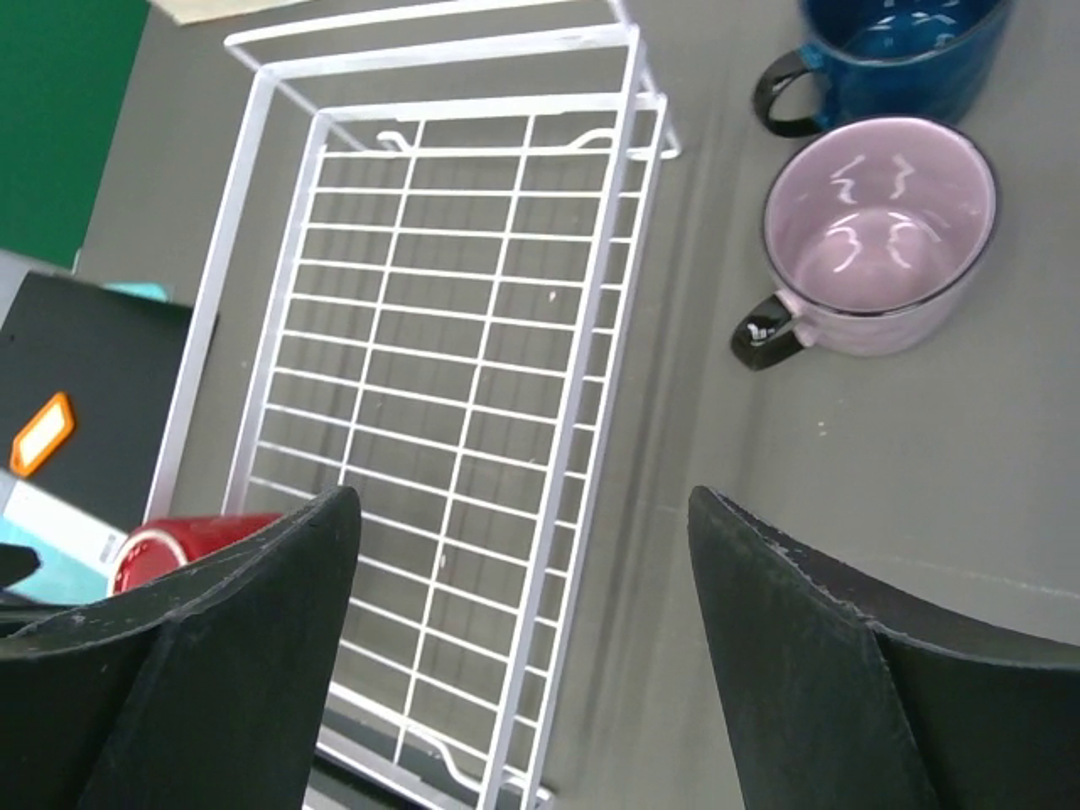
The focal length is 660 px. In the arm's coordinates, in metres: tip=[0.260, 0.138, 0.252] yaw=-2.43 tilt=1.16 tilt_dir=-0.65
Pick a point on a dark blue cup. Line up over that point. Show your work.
Dark blue cup: at (950, 46)
Spot straight below the gripper: (716, 541)
Error right in the image: about 0.125 m
Error up in the image: about 0.197 m
Image right, in the arm's axes = (cos(yaw), sin(yaw)) = (cos(-2.43), sin(-2.43)) = (-0.757, -0.653)
Image up, in the arm's axes = (-sin(yaw), cos(yaw)) = (0.653, -0.757)
Move = error right * image right + error up * image up = 0.125 * (-0.757, -0.653) + 0.197 * (0.653, -0.757) = (0.034, -0.231) m
Target = tip + move = (0.260, 0.138) + (0.034, -0.231) = (0.294, -0.093) m
Distance to move = sqrt(0.034^2 + (-0.231)^2) = 0.233 m
Lined up already (within 0.02 m)? 0.233 >= 0.02, so no
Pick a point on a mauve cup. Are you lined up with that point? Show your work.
Mauve cup: at (880, 218)
Spot straight below the gripper: (716, 541)
Error right in the image: about 0.098 m
Error up in the image: about 0.165 m
Image right, in the arm's axes = (cos(yaw), sin(yaw)) = (cos(-2.43), sin(-2.43)) = (-0.757, -0.653)
Image up, in the arm's axes = (-sin(yaw), cos(yaw)) = (0.653, -0.757)
Move = error right * image right + error up * image up = 0.098 * (-0.757, -0.653) + 0.165 * (0.653, -0.757) = (0.034, -0.189) m
Target = tip + move = (0.260, 0.138) + (0.034, -0.189) = (0.294, -0.051) m
Distance to move = sqrt(0.034^2 + (-0.189)^2) = 0.192 m
Lined up (within 0.02 m)? 0.192 >= 0.02, so no
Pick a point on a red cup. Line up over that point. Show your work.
Red cup: at (166, 544)
Spot straight below the gripper: (716, 541)
Error right in the image: about -0.270 m
Error up in the image: about -0.004 m
Image right, in the arm's axes = (cos(yaw), sin(yaw)) = (cos(-2.43), sin(-2.43)) = (-0.757, -0.653)
Image up, in the arm's axes = (-sin(yaw), cos(yaw)) = (0.653, -0.757)
Move = error right * image right + error up * image up = -0.270 * (-0.757, -0.653) + (-0.004) * (0.653, -0.757) = (0.202, 0.179) m
Target = tip + move = (0.260, 0.138) + (0.202, 0.179) = (0.462, 0.317) m
Distance to move = sqrt(0.202^2 + 0.179^2) = 0.270 m
Lined up already (within 0.02 m)? 0.270 >= 0.02, so no
